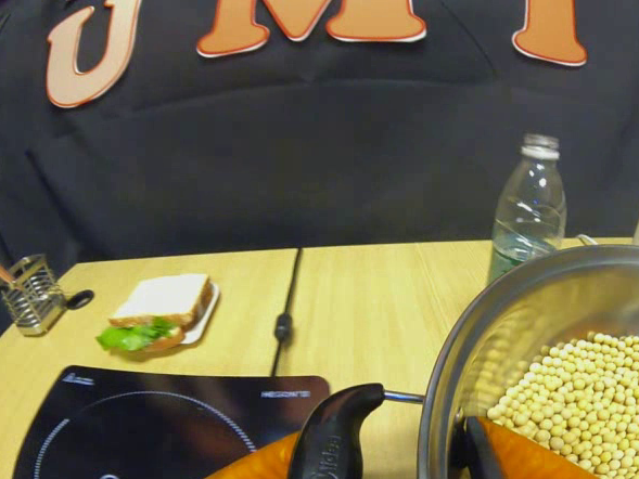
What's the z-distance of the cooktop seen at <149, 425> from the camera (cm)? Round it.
About 19 centimeters.
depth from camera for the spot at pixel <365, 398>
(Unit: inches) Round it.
Somewhere near 5 inches.
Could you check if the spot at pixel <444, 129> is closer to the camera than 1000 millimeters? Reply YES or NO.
YES
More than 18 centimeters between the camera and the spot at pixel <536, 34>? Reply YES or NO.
YES
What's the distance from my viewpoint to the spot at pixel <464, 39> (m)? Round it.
Its depth is about 0.40 meters.
